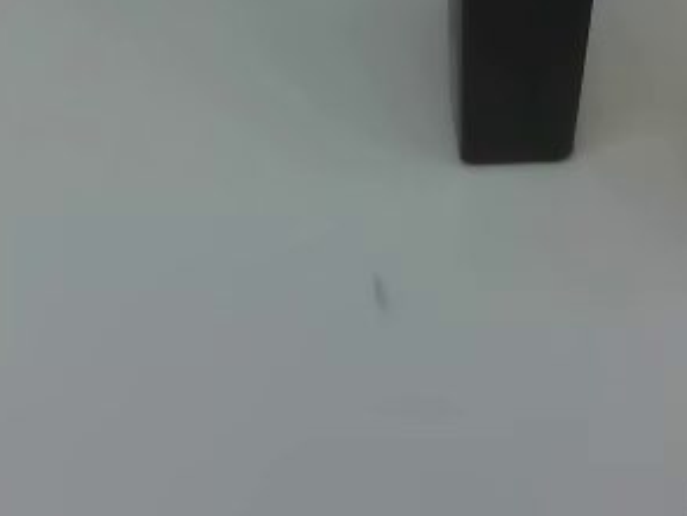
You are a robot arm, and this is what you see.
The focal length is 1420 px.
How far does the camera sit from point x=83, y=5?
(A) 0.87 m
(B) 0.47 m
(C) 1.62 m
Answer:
(B) 0.47 m
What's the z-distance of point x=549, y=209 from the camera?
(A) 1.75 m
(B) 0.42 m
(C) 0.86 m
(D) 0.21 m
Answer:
(B) 0.42 m
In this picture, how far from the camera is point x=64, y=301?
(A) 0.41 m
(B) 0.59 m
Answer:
(A) 0.41 m
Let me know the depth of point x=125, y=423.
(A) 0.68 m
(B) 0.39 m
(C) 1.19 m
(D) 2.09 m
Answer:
(B) 0.39 m
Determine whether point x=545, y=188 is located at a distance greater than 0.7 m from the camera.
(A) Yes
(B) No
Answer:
(B) No
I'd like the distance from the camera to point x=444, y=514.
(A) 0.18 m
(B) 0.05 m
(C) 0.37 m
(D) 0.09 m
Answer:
(C) 0.37 m
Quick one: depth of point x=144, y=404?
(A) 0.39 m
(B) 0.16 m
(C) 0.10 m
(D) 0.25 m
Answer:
(A) 0.39 m
